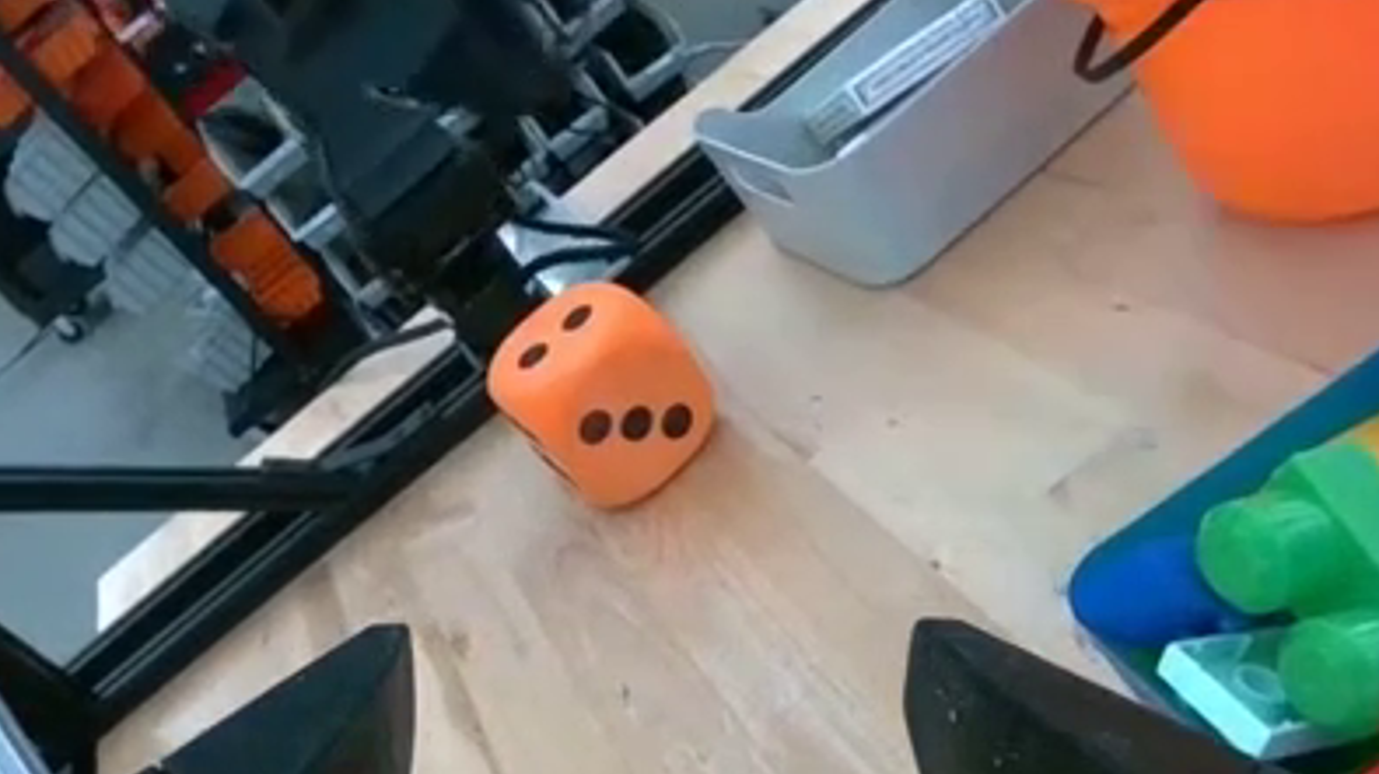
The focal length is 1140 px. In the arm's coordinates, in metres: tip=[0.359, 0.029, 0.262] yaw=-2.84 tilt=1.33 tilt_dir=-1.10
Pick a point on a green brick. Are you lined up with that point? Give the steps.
Green brick: pixel (1324, 551)
Spot straight below the gripper: below the picture
Error right in the picture ≈ 0.082 m
Error up in the picture ≈ 0.114 m
Picture right, in the arm's axes = (cos(yaw), sin(yaw)) = (cos(-2.84), sin(-2.84)) = (-0.955, -0.297)
Picture up, in the arm's axes = (-sin(yaw), cos(yaw)) = (0.297, -0.955)
Move = error right · picture right + error up · picture up = 0.082 · (-0.955, -0.297) + 0.114 · (0.297, -0.955) = (-0.044, -0.133) m
Goal = tip + move = (0.359, 0.029) + (-0.044, -0.133) = (0.315, -0.104) m
Length of the move = √((-0.044)² + (-0.133)²) = 0.140 m
Lined up (within 0.02 m)? 0.140 ≥ 0.02, so no
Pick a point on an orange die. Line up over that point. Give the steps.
Orange die: pixel (600, 383)
Spot straight below the gripper: below the picture
Error right in the picture ≈ -0.105 m
Error up in the picture ≈ 0.355 m
Picture right, in the arm's axes = (cos(yaw), sin(yaw)) = (cos(-2.84), sin(-2.84)) = (-0.955, -0.297)
Picture up, in the arm's axes = (-sin(yaw), cos(yaw)) = (0.297, -0.955)
Move = error right · picture right + error up · picture up = -0.105 · (-0.955, -0.297) + 0.355 · (0.297, -0.955) = (0.206, -0.308) m
Goal = tip + move = (0.359, 0.029) + (0.206, -0.308) = (0.565, -0.279) m
Length of the move = √(0.206² + (-0.308)²) = 0.371 m
Lined up before moving (within 0.02 m)? 0.371 ≥ 0.02, so no
